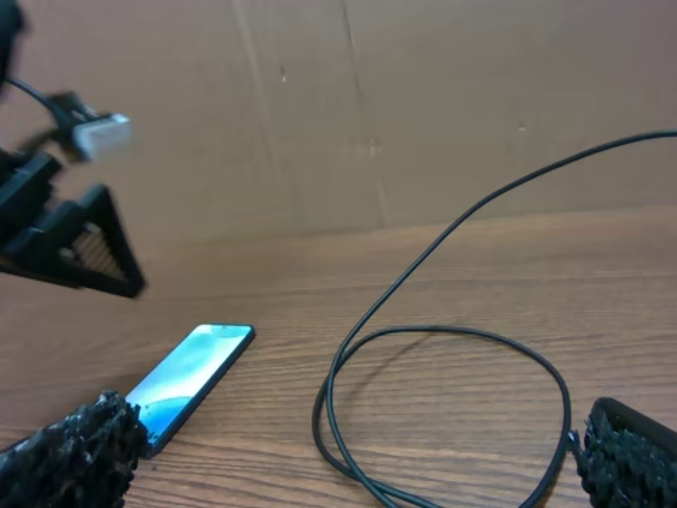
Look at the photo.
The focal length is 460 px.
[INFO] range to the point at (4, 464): 6.7 centimeters
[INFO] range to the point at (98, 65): 68.0 centimeters
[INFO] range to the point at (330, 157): 63.1 centimeters
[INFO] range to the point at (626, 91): 48.9 centimeters
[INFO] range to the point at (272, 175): 67.0 centimeters
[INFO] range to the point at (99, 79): 69.0 centimeters
